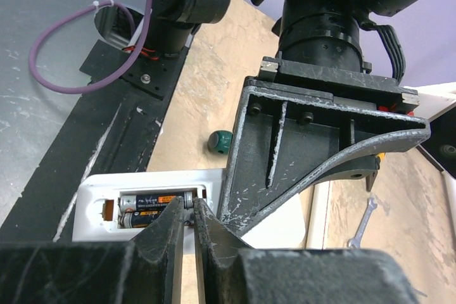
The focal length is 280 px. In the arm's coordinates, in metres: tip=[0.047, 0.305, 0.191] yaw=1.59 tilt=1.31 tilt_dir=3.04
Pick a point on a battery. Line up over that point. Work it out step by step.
Battery: pixel (141, 202)
Where the gripper would land: (121, 250)
Gap right in the image: about -0.021 m, ignoring height (the point only appears right of the landing spot because of the viewpoint)
Gap up in the image: about 0.004 m
Image right, in the arm's axes = (cos(yaw), sin(yaw)) = (cos(1.59), sin(1.59)) = (-0.019, 1.000)
Image up, in the arm's axes = (-sin(yaw), cos(yaw)) = (-1.000, -0.019)
Move = gap right * image right + gap up * image up = -0.021 * (-0.019, 1.000) + 0.004 * (-1.000, -0.019) = (-0.004, -0.021) m
Goal = tip + move = (0.047, 0.305) + (-0.004, -0.021) = (0.043, 0.284) m
Length of the move = sqrt((-0.004)^2 + (-0.021)^2) = 0.021 m
Lined up before moving (within 0.02 m)? 0.021 >= 0.02, so no
